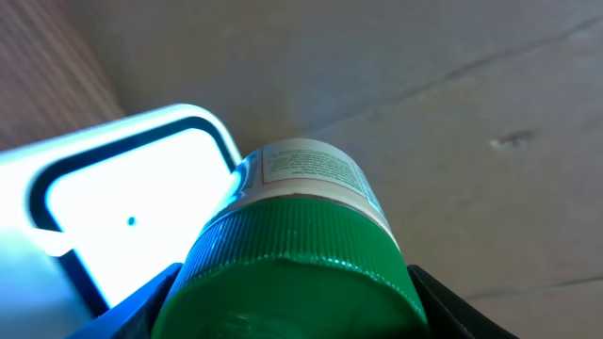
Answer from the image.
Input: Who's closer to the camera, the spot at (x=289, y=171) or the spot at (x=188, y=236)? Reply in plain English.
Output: The spot at (x=289, y=171) and the spot at (x=188, y=236) differ in depth, and the closer of them is the spot at (x=289, y=171).
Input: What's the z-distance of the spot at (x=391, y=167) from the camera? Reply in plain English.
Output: The estimated depth of the spot at (x=391, y=167) from the camera is 7.6 inches.
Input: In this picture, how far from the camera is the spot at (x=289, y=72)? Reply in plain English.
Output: The spot at (x=289, y=72) sits 7.6 inches from the camera.
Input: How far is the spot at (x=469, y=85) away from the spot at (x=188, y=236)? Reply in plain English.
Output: A straight line from the spot at (x=469, y=85) to the spot at (x=188, y=236) would be 6.4 inches long.
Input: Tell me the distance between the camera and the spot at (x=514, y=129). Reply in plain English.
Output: The distance from the camera to the spot at (x=514, y=129) is 6.5 inches.
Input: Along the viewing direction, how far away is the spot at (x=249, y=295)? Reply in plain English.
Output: The z-distance from the camera to the spot at (x=249, y=295) is 2.4 inches.
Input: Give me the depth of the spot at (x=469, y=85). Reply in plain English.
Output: By my estimate, the spot at (x=469, y=85) is 6.5 inches from the camera.
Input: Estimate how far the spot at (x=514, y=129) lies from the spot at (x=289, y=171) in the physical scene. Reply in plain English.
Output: The distance from the spot at (x=289, y=171) to the spot at (x=514, y=129) is 5.6 inches.
